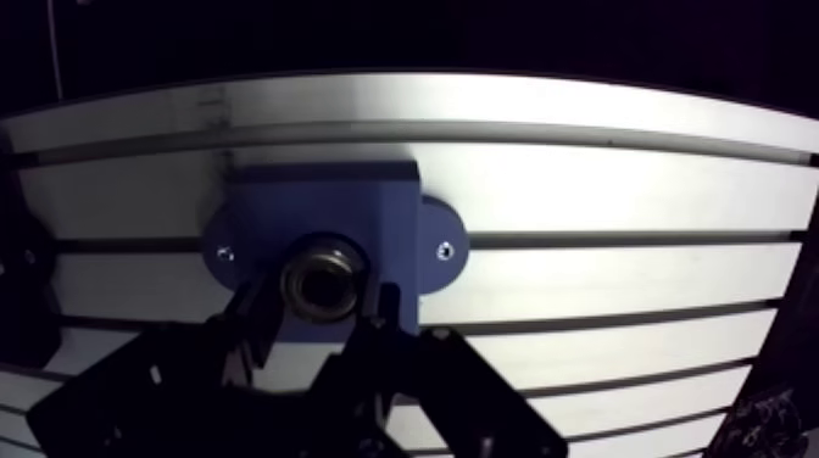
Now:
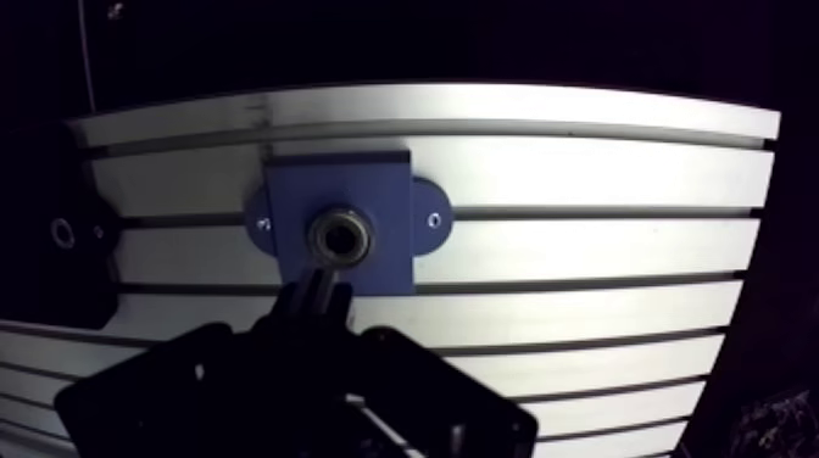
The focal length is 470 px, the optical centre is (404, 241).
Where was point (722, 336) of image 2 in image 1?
[748, 368]
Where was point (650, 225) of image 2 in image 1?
[690, 252]
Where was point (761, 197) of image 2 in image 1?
[805, 220]
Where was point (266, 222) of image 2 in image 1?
[228, 251]
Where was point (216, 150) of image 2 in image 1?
[164, 158]
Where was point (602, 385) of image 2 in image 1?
[620, 425]
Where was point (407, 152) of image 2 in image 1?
[413, 164]
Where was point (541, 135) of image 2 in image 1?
[578, 145]
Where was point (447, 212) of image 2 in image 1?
[462, 241]
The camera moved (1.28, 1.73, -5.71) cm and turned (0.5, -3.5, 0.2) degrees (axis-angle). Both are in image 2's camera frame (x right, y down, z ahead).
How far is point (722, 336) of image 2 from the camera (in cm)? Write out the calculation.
Match in image 1: (748, 368)
Lens distortion: too large to triangulate
Depth by eye ≈ 30.6 cm
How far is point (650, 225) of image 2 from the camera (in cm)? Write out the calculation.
Match in image 1: (690, 252)
Lens distortion: too large to triangulate
Depth by eye ≈ 26.7 cm
